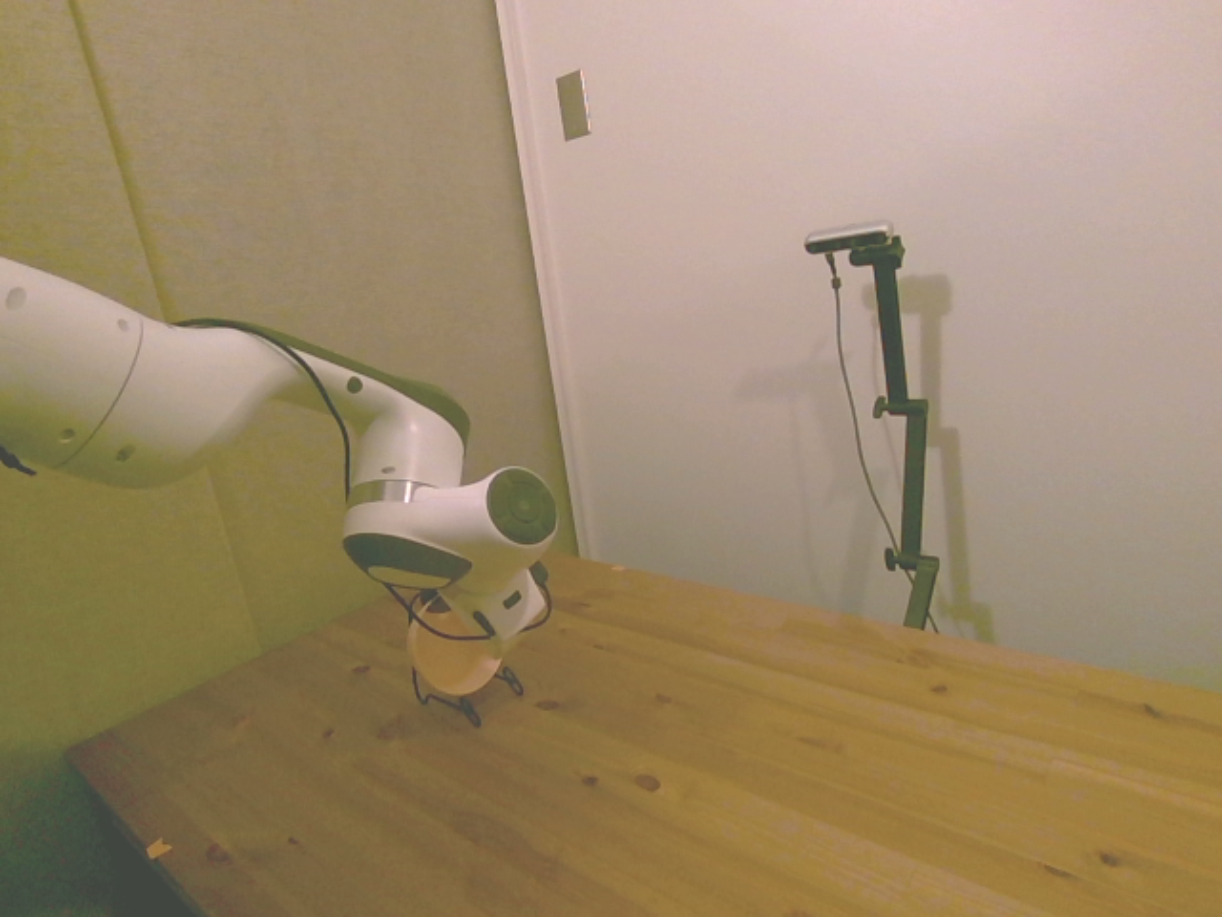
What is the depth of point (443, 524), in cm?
61.6
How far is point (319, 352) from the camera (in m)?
0.59
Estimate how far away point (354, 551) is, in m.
0.62
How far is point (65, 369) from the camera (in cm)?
41.3
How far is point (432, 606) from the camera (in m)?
0.88
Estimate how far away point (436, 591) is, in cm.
84.8
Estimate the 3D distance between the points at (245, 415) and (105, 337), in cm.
10.1
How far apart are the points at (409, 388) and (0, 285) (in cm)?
30.2
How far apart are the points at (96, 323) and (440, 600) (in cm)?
50.0
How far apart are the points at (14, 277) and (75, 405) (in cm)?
7.4
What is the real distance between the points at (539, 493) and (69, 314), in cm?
34.9
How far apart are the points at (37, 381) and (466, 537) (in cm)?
30.9
